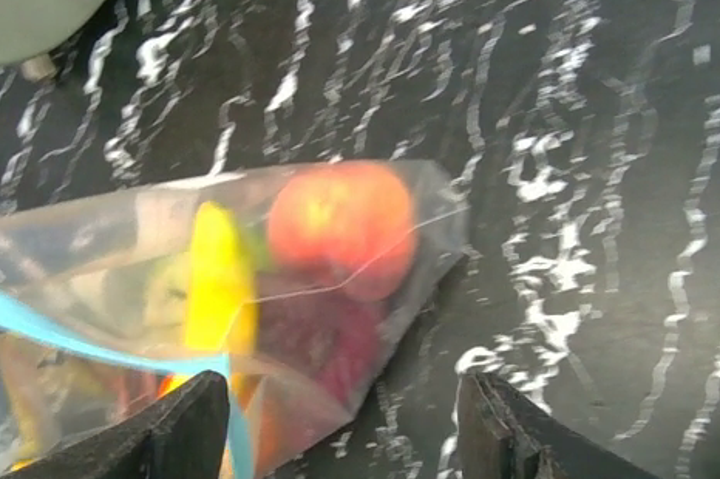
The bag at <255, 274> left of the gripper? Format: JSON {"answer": true}
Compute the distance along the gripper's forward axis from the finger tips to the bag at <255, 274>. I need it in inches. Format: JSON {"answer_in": 4.3}
